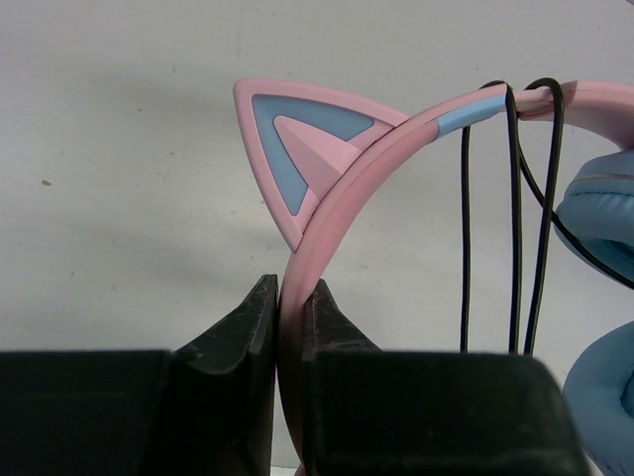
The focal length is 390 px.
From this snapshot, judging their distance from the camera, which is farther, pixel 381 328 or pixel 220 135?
pixel 381 328

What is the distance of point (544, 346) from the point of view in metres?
0.485

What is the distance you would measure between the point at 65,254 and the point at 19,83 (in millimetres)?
149

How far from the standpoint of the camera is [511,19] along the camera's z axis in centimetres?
50.3

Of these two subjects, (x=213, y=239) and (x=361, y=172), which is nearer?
(x=361, y=172)

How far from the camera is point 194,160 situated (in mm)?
367

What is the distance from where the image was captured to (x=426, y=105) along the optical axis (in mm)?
452

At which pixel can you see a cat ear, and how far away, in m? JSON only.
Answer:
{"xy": [292, 149], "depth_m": 0.120}

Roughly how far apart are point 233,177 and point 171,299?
0.129 m

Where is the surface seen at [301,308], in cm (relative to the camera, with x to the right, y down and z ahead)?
(-0.2, 2.0, 11.8)

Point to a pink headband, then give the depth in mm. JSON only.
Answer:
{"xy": [343, 187], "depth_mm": 117}

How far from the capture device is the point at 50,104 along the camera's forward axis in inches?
13.04

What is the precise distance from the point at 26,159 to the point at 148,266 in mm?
133

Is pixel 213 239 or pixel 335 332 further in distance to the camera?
pixel 213 239

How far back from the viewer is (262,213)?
38.4 centimetres

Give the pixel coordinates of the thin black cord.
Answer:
(515, 218)

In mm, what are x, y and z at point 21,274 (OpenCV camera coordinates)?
(-238, 27, 317)

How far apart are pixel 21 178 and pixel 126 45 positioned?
0.150 meters

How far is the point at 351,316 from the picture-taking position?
406 mm

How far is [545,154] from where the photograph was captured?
1.659 feet
